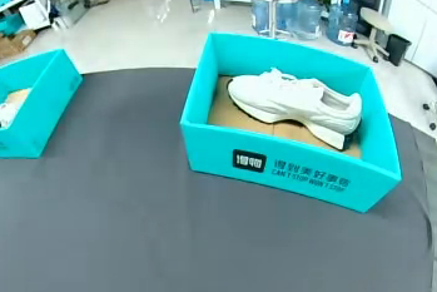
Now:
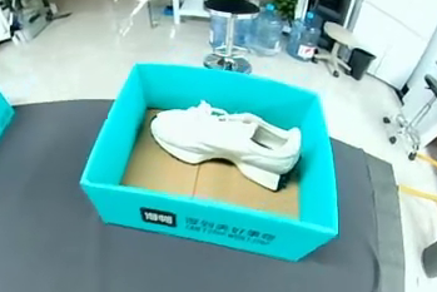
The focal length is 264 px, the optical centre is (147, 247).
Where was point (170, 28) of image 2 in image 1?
[209, 13]
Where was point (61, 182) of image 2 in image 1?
[141, 137]
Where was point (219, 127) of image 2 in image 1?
[292, 89]
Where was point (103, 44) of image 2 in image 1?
[147, 28]
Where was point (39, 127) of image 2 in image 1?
[109, 92]
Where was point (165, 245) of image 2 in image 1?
[251, 190]
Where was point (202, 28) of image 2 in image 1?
[242, 13]
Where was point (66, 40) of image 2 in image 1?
[109, 25]
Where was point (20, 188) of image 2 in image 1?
[99, 143]
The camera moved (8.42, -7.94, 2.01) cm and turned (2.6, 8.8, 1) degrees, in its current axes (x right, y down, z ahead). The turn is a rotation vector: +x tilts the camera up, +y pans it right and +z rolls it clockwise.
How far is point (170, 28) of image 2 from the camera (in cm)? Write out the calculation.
Match in image 1: (209, 13)
Lens distortion: too large to triangulate
Depth ≈ 189.9 cm
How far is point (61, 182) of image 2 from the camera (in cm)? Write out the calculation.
Match in image 1: (141, 137)
Lens distortion: too large to triangulate
Depth ≈ 52.8 cm
